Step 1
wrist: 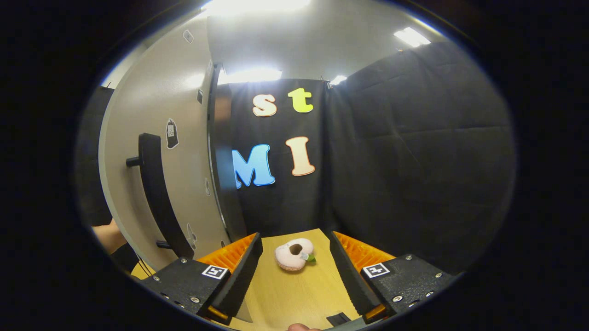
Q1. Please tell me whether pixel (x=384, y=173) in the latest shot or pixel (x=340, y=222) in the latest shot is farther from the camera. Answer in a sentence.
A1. Pixel (x=340, y=222) in the latest shot is more distant.

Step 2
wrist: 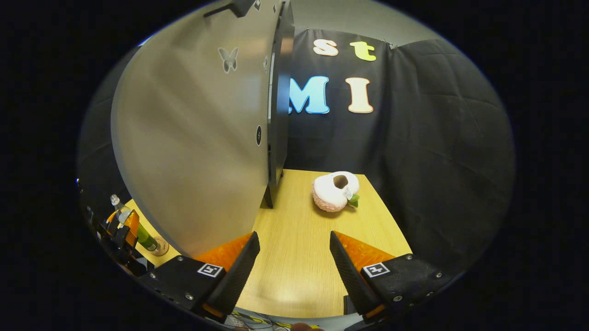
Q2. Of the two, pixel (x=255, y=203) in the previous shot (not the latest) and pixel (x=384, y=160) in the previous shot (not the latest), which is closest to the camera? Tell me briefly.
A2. Pixel (x=384, y=160) in the previous shot (not the latest), I think.

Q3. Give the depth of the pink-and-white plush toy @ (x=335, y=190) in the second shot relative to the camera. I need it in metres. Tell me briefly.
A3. Roughly 0.444 metres.

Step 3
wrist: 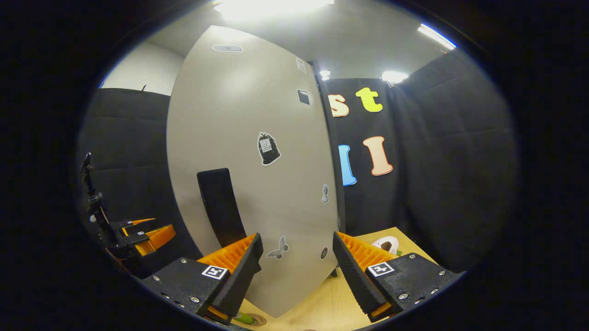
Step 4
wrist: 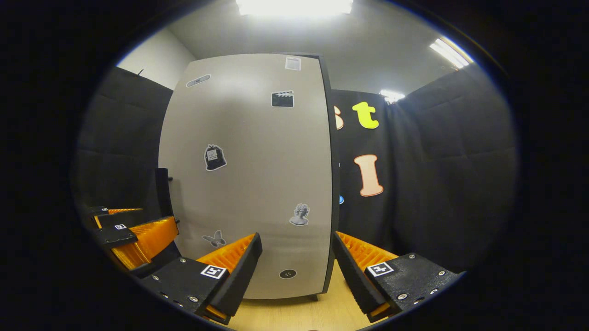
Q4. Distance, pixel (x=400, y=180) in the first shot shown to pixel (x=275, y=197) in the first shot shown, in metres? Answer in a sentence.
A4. My estimate is 0.776 metres.

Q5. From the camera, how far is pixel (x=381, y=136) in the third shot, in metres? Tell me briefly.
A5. Roughly 0.929 metres.

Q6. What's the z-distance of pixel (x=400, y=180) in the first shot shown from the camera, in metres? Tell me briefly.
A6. Approximately 0.647 metres.

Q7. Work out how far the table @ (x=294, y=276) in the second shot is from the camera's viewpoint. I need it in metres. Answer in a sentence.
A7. I'd estimate 0.251 metres.

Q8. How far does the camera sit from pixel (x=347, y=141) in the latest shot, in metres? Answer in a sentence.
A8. It's roughly 0.956 metres from the lens.

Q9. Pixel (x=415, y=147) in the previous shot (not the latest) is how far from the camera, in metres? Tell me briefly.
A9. Roughly 0.788 metres.

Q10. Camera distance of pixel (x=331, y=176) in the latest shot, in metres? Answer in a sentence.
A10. It's roughly 0.276 metres from the lens.

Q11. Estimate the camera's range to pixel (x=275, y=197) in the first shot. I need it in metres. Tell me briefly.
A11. 0.966 metres or so.

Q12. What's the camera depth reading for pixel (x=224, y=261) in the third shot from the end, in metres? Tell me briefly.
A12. Maybe 0.081 metres.

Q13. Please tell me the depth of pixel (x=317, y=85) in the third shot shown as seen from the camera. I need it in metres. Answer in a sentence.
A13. Its depth is about 0.392 metres.

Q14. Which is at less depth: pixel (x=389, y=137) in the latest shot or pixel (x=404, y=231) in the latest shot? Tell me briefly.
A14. Closer: pixel (x=404, y=231) in the latest shot

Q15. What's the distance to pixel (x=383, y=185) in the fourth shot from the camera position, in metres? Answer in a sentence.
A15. That's 0.855 metres.

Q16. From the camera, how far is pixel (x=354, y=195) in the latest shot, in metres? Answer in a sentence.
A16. The depth is 0.846 metres.

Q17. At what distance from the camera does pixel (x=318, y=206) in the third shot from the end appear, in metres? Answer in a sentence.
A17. It's 0.461 metres away.

